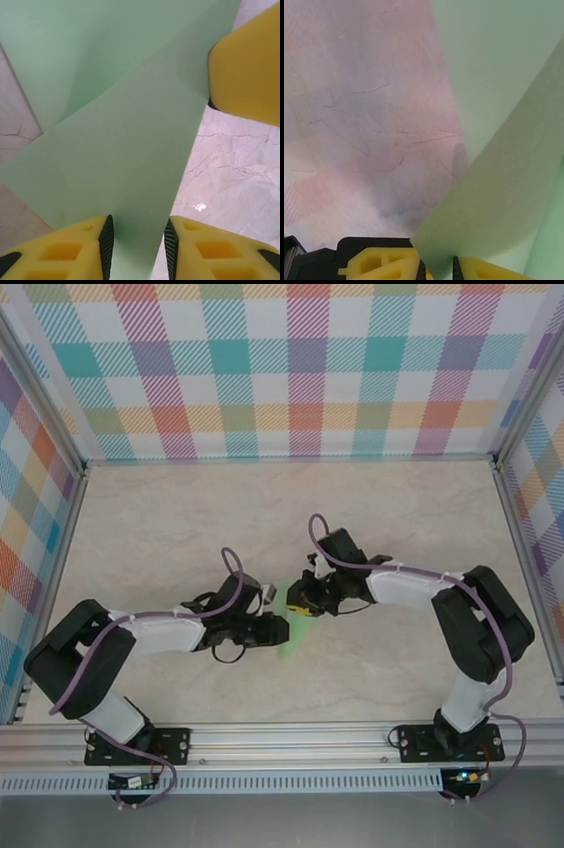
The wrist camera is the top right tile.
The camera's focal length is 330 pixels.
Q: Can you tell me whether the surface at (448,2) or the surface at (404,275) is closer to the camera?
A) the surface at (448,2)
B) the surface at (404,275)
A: B
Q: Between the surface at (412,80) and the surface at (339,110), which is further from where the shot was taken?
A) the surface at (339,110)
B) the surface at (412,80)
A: A
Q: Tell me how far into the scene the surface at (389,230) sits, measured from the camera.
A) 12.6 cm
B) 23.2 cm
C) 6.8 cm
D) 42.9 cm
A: B
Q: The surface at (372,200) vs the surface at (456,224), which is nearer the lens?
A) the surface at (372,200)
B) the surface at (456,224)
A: B
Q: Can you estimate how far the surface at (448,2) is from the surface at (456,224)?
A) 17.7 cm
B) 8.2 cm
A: B
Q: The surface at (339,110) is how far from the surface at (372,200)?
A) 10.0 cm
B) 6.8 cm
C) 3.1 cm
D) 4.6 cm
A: B
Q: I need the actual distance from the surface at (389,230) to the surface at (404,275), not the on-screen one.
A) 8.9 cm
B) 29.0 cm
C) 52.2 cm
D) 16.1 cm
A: D
